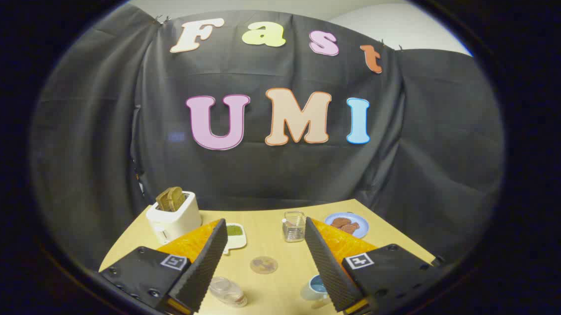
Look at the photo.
1. The coaster at (263, 265) and the white toaster at (174, 216): distance? Answer in a sentence.
The Euclidean distance from the coaster at (263, 265) to the white toaster at (174, 216) measures 30.3 cm.
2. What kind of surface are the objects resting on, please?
A light wooden-looking table
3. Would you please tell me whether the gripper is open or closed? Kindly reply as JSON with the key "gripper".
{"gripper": "open"}
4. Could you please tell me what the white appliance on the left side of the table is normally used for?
It is normally used for toasting slices of bread.
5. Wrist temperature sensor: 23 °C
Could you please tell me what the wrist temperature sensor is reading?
The wrist temperature sensor is reading 23 °C.
